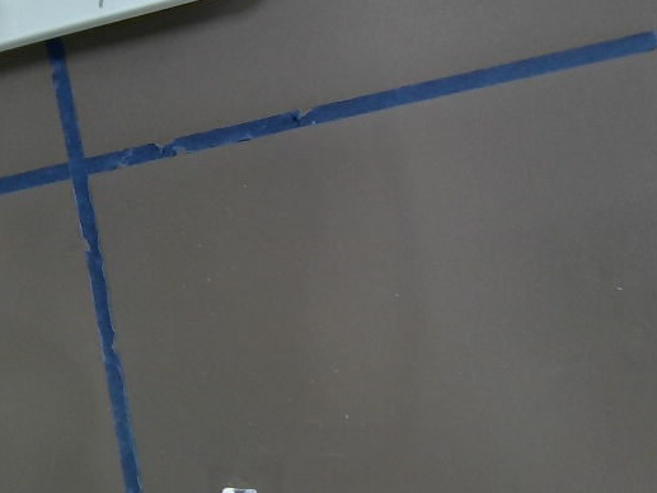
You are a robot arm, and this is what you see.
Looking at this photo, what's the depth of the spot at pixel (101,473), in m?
0.325 metres
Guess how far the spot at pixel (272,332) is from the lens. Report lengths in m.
0.323 metres
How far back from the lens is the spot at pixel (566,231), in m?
0.318 metres
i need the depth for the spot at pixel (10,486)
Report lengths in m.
0.327 metres
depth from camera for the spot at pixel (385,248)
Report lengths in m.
0.322 metres
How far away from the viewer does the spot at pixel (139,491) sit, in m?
0.324 metres
